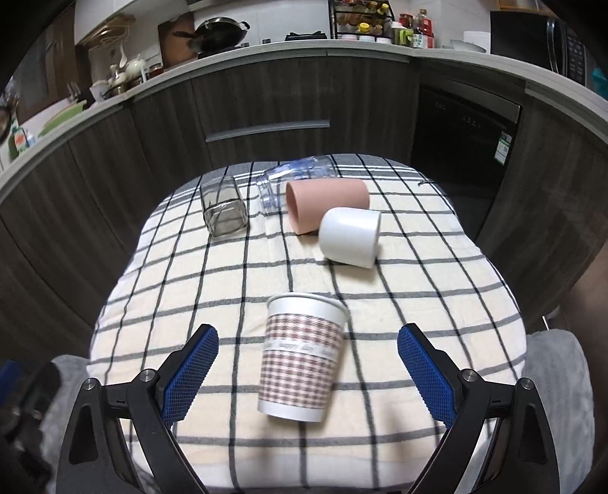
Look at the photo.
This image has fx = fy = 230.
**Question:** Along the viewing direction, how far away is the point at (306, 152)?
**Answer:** 102.3 cm

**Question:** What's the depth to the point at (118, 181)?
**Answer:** 77.4 cm

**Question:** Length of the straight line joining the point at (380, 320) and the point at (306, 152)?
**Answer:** 98.2 cm

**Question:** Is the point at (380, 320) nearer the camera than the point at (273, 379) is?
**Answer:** no

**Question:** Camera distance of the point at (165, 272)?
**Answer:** 29.4 cm

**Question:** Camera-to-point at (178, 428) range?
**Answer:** 15.7 cm

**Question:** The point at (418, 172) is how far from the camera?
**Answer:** 44.2 cm

